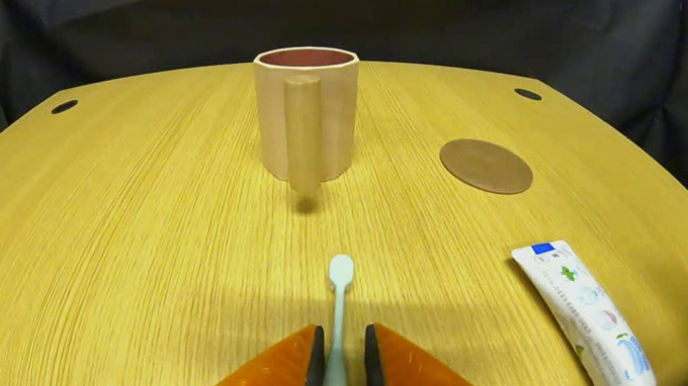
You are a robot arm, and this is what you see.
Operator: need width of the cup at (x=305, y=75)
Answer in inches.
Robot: I'd say 2.6 in.
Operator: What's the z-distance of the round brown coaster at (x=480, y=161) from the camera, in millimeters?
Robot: The camera is 279 mm from the round brown coaster at (x=480, y=161).
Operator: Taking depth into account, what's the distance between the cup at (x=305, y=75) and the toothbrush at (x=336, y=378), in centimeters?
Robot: About 17.9 cm, straight-line.
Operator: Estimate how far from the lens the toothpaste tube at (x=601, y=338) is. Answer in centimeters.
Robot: It's roughly 12.0 cm from the lens.
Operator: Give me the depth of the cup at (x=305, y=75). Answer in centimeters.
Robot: Looks like 17.5 cm.
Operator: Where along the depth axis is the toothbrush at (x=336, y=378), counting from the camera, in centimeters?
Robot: Close to 11.4 cm.
